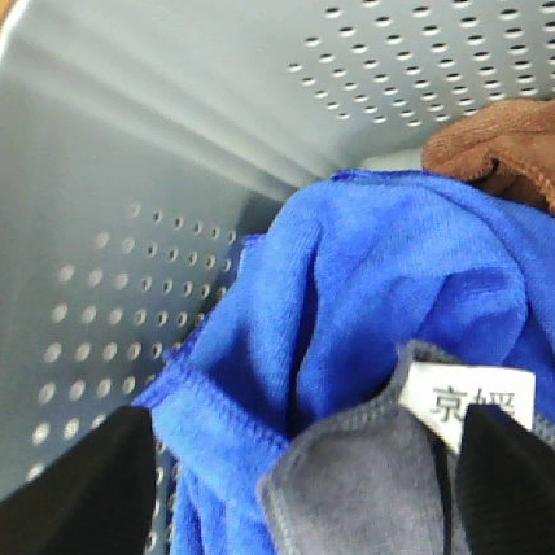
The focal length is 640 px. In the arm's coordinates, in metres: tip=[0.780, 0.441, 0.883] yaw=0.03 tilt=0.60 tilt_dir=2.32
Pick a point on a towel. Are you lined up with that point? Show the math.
Towel: pixel (359, 519)
Going straight down, the gripper lands at: (365, 425)
Error right in the picture ≈ -0.006 m
Error up in the picture ≈ -0.026 m
Picture right, in the arm's axes = (cos(yaw), sin(yaw)) = (cos(0.03), sin(0.03)) = (1.000, 0.030)
Picture up, in the arm's axes = (-sin(yaw), cos(yaw)) = (-0.030, 1.000)
Move = error right * picture right + error up * picture up = -0.006 * (1.000, 0.030) + (-0.026) * (-0.030, 1.000) = (-0.005, -0.026) m
Goal = tip + move = (0.780, 0.441) + (-0.005, -0.026) = (0.775, 0.415) m
Distance to move = sqrt((-0.005)^2 + (-0.026)^2) = 0.026 m
Lined up (within 0.02 m)? 0.026 >= 0.02, so no
